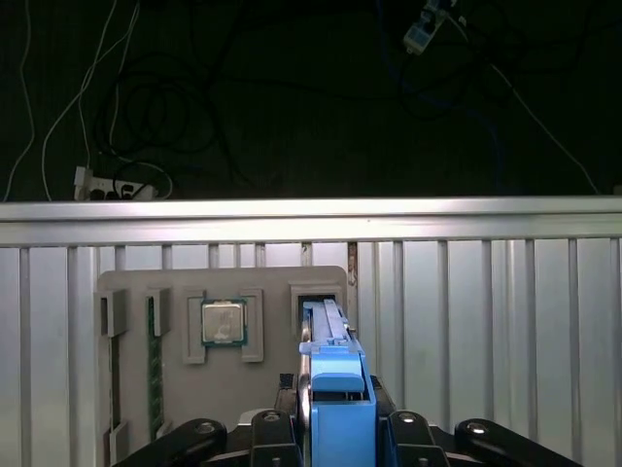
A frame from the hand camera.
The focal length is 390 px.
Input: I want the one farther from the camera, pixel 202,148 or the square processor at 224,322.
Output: pixel 202,148
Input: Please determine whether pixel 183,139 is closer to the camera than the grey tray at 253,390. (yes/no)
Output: No
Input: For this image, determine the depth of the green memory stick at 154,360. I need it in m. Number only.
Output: 0.300
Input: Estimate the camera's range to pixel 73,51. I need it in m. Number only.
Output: 1.153
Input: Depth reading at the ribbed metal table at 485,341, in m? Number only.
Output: 0.338
